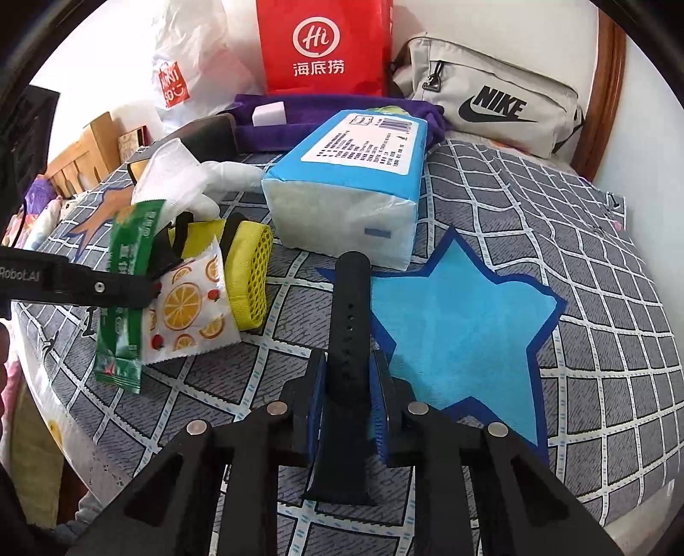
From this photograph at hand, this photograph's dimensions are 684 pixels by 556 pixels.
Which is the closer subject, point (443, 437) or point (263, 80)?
point (443, 437)

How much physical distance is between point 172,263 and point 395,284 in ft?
0.446

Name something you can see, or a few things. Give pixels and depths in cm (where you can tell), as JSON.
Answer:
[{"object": "purple towel", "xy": [299, 115], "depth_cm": 37.4}, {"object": "white plastic store bag", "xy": [187, 64]}, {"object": "grey Nike pouch", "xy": [491, 102], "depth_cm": 29.9}, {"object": "red shopping bag", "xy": [324, 43]}, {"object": "blue tissue pack", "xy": [354, 180], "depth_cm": 12.8}, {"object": "grey checked cloth", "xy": [576, 239]}]

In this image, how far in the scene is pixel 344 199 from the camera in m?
0.133

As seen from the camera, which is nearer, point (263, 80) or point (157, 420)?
point (157, 420)

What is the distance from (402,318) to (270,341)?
7.1cm

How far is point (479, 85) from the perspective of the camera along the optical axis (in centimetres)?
28.8

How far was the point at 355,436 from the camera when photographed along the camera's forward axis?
0.330 feet

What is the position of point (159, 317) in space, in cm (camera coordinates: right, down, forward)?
(-10.4, 1.4, 11.8)

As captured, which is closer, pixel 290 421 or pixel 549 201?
pixel 290 421

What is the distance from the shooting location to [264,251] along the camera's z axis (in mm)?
140

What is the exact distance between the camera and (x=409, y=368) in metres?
0.122

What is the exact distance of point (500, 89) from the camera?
0.279 meters

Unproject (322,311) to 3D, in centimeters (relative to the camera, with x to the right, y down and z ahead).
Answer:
(-1.3, 1.1, 14.2)

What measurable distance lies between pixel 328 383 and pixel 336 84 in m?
0.478

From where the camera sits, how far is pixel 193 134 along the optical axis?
20.6 cm

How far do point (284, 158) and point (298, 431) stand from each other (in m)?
0.149

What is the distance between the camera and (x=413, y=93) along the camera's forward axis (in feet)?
1.173
